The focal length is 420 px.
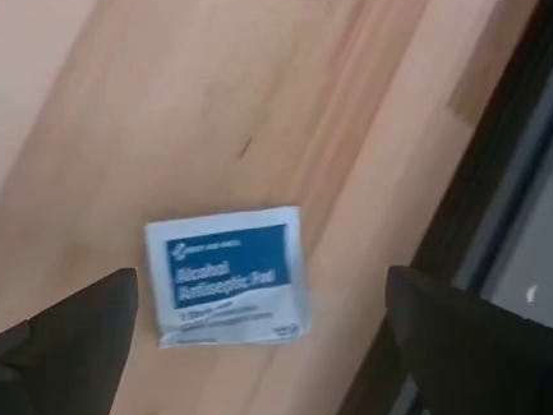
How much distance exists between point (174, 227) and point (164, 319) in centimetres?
2.9

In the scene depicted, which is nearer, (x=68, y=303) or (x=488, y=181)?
(x=68, y=303)

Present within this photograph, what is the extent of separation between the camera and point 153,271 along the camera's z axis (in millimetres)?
118

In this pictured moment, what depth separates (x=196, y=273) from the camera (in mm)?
124

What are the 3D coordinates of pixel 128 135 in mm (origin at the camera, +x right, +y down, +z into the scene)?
(-41, -20, 112)

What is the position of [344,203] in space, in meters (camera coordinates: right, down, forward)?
(0.022, -0.001, 0.142)

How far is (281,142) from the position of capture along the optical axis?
0.131 m

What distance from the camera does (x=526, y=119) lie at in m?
0.149

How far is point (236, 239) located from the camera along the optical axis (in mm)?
128

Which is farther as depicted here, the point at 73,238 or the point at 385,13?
the point at 385,13

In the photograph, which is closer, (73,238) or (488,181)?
(73,238)

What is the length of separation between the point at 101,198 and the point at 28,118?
0.028 metres

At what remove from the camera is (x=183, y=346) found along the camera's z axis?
0.125 meters

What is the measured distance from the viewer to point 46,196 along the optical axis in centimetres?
10.5

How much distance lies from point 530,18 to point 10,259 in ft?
0.640

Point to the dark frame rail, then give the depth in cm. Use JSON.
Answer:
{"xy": [535, 134], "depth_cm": 14.8}

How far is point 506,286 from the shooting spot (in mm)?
175
